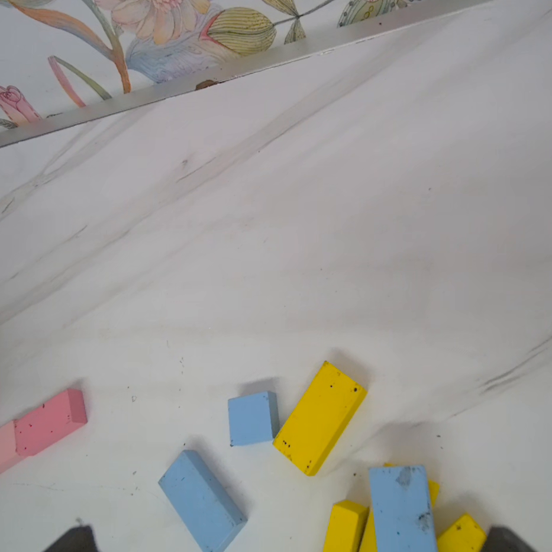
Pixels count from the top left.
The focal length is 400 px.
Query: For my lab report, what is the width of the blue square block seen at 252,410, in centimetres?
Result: 3.4
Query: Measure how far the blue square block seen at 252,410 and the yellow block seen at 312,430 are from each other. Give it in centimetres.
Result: 4.3
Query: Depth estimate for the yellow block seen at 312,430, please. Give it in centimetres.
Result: 24.4
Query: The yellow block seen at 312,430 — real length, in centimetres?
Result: 6.0
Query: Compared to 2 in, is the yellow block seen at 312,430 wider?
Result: no
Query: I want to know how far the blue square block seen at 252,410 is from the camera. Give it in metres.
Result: 0.262
